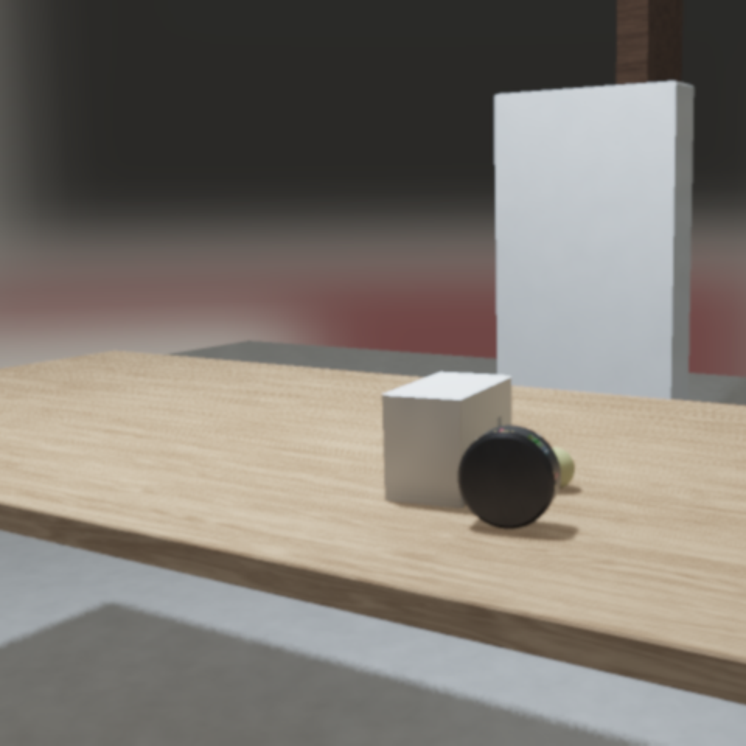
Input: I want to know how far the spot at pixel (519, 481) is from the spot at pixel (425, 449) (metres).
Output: 0.119
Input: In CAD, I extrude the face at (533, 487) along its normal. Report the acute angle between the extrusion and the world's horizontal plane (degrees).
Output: 0
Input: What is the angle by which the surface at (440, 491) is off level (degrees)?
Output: 90
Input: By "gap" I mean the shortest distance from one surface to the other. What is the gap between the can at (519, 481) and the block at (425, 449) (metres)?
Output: 0.026
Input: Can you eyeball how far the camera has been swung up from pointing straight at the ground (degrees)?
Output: 81
